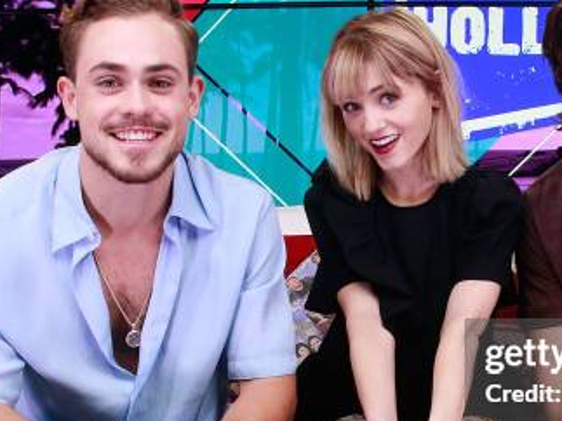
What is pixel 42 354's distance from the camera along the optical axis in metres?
1.56

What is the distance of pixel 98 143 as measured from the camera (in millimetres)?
1576

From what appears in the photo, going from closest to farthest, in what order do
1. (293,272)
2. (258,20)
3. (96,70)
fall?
(96,70), (293,272), (258,20)

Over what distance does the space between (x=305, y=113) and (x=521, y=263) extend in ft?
7.94

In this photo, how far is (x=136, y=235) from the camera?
166 centimetres

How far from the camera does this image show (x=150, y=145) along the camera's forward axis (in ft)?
5.13

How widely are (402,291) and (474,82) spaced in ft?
8.47

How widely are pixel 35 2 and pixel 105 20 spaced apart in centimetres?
272

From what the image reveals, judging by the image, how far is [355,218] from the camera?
1.74 meters

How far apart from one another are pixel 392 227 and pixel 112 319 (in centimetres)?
50

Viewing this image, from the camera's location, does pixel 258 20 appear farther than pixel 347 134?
Yes

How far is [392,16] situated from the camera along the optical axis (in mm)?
1727

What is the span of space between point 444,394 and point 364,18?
0.67m

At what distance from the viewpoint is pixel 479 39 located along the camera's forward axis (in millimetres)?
4076

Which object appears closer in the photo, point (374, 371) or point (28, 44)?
point (374, 371)

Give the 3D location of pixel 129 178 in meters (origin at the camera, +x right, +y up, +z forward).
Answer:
(-0.23, 0.05, 1.57)

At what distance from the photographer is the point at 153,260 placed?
5.44 ft

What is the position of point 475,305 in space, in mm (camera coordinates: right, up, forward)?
(328, -160, 1646)

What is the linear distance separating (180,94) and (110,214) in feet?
0.75

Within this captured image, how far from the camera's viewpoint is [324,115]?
5.84 feet

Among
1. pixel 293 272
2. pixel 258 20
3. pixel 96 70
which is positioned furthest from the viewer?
pixel 258 20

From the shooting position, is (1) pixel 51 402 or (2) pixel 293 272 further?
(2) pixel 293 272

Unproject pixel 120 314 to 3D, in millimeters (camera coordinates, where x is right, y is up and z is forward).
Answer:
(-258, -168, 1629)
